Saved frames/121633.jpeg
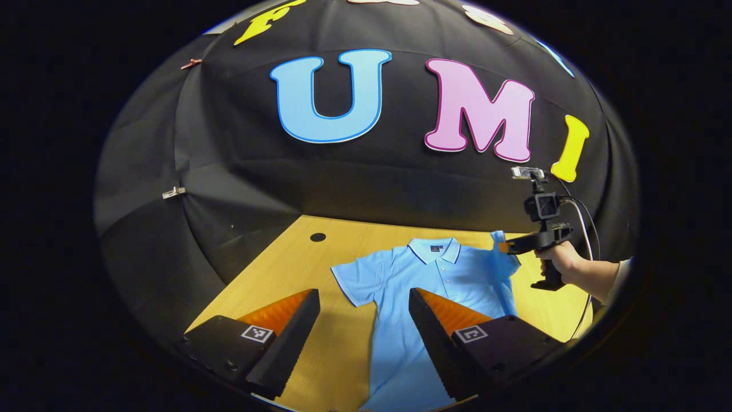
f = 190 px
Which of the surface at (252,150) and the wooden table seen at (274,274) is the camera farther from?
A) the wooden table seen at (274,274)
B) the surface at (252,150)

B

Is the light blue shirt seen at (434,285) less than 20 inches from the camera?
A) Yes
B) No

A

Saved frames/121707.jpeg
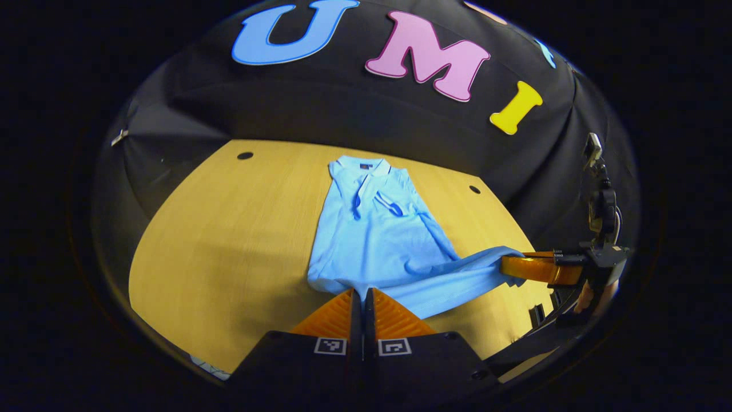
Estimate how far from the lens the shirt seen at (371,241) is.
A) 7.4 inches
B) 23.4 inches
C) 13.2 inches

C

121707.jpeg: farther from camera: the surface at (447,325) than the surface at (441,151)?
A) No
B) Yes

A

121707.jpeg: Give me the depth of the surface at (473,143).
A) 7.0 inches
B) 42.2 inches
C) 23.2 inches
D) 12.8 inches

C

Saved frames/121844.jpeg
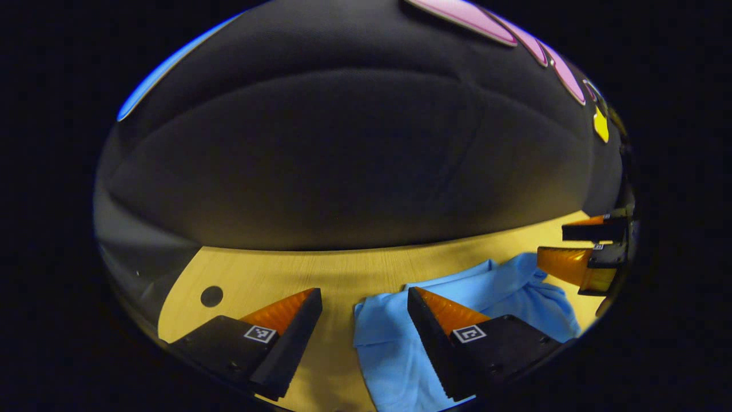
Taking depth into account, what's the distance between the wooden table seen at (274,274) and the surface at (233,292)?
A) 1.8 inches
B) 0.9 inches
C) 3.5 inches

C

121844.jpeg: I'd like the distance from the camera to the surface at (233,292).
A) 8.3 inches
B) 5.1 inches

A

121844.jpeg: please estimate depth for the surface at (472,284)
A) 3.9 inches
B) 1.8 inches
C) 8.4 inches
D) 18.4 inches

C

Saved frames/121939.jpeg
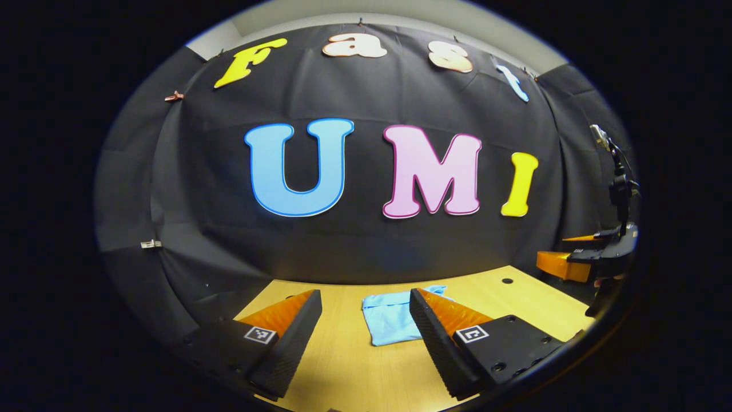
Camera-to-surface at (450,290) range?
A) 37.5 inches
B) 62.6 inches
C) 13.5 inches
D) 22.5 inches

D

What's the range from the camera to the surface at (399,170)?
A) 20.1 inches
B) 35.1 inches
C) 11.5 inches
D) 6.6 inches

A

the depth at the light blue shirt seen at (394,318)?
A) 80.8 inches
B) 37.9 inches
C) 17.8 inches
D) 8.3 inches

C

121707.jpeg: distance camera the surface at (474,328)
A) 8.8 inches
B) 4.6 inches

A

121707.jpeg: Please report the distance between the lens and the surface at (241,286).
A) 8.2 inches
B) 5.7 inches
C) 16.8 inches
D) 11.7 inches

A

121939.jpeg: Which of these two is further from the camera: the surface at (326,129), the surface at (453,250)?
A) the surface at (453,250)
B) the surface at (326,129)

A

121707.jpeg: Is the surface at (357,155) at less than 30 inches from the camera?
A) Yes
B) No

A

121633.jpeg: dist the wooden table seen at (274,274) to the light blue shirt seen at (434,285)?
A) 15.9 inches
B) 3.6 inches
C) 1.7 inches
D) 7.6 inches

A

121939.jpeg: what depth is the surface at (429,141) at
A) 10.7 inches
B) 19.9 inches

B

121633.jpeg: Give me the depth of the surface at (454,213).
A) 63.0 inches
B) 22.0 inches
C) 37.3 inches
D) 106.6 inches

B

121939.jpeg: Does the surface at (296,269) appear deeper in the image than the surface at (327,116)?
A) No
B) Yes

B

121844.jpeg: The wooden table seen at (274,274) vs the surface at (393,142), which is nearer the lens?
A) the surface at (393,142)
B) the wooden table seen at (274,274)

A

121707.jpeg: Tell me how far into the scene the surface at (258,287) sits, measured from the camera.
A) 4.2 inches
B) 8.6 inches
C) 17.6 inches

B

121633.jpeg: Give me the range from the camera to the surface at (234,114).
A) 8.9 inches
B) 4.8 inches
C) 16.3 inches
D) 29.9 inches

C

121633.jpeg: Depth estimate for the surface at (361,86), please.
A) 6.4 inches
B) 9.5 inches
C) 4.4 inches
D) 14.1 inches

D

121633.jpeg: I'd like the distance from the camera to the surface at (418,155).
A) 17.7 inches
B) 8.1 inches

A

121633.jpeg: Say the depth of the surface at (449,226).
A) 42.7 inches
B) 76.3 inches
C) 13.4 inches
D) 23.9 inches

D

